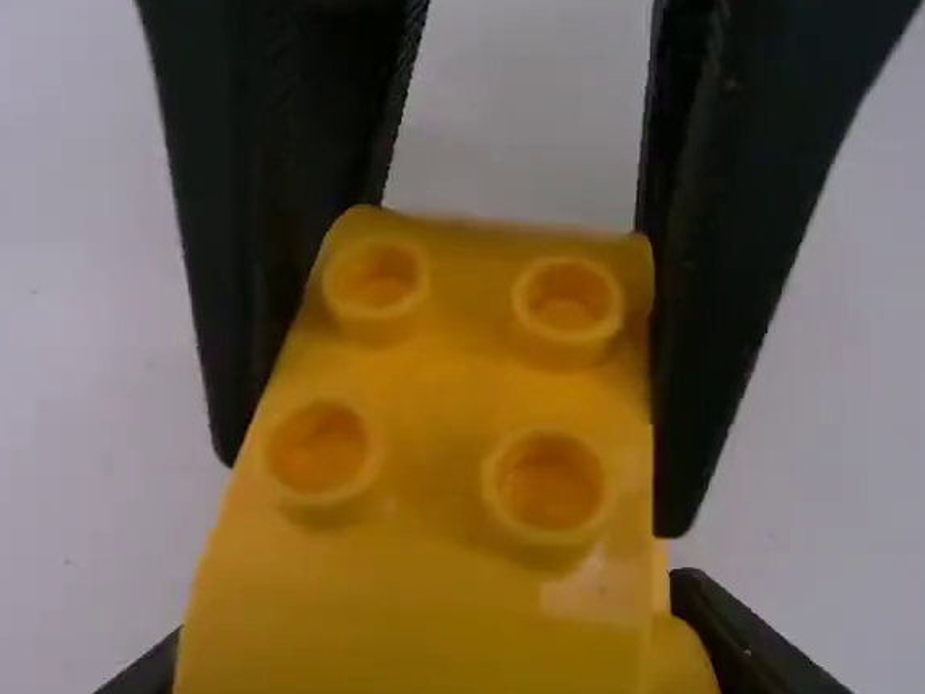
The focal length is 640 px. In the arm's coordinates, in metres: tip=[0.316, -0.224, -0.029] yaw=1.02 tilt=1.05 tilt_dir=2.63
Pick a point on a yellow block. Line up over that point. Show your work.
Yellow block: at (431, 579)
Where the gripper would land: (469, 608)
Error right in the image ≈ 0.002 m
Error up in the image ≈ -0.011 m (measured parallel to the ground, though from here the point appears above the landing spot)
Image right, in the arm's axes = (cos(yaw), sin(yaw)) = (cos(1.02), sin(1.02)) = (0.523, 0.852)
Image up, in the arm's axes = (-sin(yaw), cos(yaw)) = (-0.852, 0.523)
Move = error right × image right + error up × image up = 0.002 × (0.523, 0.852) + (-0.011) × (-0.852, 0.523) = (0.010, -0.004) m
Target = tip + move = (0.316, -0.224) + (0.010, -0.004) = (0.326, -0.228) m
Length of the move = √(0.010² + (-0.004)²) = 0.011 m
Already lined up (within 0.02 m)? 0.011 < 0.02, so yes
